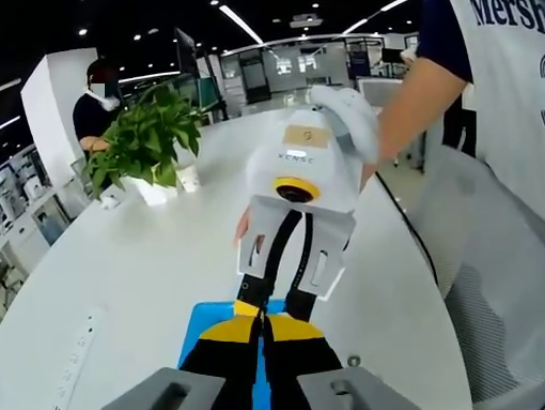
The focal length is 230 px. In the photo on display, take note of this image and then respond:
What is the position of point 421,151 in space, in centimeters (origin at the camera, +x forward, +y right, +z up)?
(195.8, 157.2, 57.5)

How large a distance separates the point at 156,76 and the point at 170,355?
5801 mm

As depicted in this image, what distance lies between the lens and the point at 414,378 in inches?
6.29

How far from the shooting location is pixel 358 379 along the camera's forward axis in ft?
0.164

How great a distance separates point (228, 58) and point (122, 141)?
6015 millimetres

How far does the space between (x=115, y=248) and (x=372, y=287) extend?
1.926 feet

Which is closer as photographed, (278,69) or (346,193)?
(346,193)

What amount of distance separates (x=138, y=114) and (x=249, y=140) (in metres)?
0.574

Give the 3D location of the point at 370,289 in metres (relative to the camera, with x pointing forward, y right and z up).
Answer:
(0.284, 0.141, -0.118)

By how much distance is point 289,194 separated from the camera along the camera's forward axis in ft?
0.435

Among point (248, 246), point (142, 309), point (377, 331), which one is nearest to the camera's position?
point (248, 246)

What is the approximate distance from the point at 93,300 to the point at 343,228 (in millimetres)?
499

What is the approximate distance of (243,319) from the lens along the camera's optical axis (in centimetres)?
10.7

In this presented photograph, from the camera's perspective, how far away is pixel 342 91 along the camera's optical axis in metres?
0.124

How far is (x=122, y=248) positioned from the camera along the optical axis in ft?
1.567

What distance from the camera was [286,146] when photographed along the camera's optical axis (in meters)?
0.118

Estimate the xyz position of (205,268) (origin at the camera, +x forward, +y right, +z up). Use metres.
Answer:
(0.381, -0.119, -0.113)

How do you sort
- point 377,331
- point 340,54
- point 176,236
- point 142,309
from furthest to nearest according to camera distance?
point 340,54 → point 176,236 → point 142,309 → point 377,331

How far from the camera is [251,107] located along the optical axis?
5.583 metres

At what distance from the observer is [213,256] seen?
0.406 metres

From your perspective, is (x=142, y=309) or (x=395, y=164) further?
(x=395, y=164)

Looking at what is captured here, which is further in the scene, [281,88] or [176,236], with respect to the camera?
[281,88]

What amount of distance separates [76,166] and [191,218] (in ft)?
9.046
